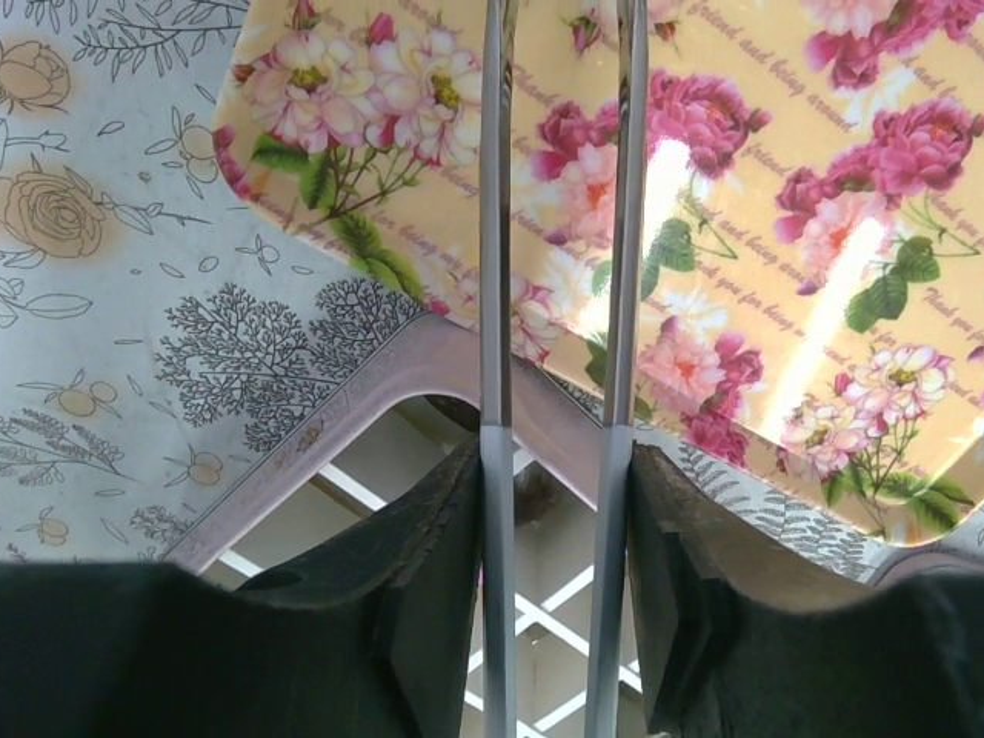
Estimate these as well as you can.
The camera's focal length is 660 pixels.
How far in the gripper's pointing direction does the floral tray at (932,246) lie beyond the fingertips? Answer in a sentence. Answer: In the gripper's forward direction, the gap from the tips to the floral tray measures 0.093m.
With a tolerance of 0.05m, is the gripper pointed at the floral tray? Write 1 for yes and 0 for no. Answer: 0
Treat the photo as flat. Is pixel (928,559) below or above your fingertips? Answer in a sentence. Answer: In the photo, pixel (928,559) is below the fingertips.
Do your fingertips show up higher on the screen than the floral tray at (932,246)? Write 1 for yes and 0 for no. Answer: 0.
